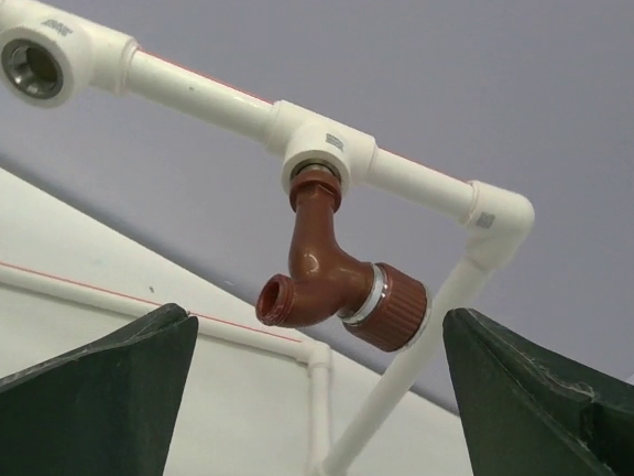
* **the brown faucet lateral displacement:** right 7 millimeters
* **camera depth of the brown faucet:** 202 millimeters
